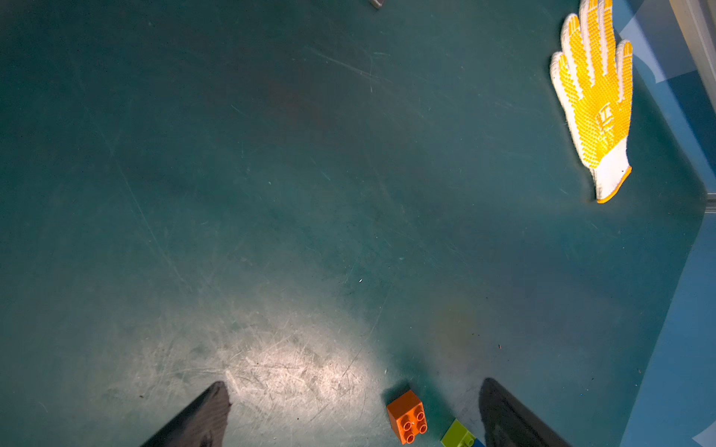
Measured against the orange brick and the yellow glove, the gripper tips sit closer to the orange brick.
